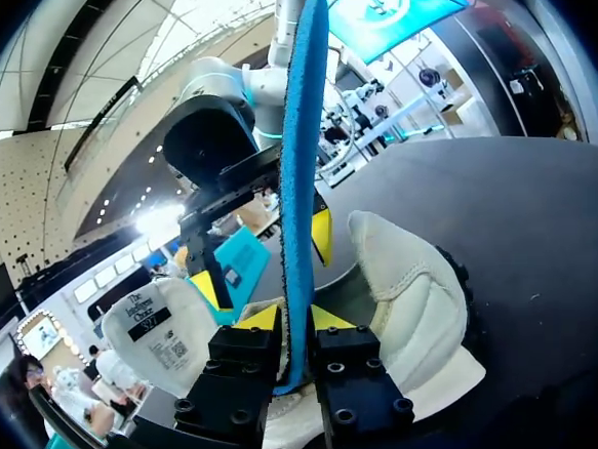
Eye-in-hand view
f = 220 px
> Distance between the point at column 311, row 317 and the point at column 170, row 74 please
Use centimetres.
Around 719.6 centimetres, point to point.
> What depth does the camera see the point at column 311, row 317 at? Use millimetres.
Maybe 101 millimetres.
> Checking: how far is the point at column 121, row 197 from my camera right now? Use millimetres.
It's 4912 millimetres away.
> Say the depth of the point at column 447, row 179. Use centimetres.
I'd estimate 29.5 centimetres.
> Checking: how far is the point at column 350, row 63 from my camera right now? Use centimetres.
Depth: 432.8 centimetres.
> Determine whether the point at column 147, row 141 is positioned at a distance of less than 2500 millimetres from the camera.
No
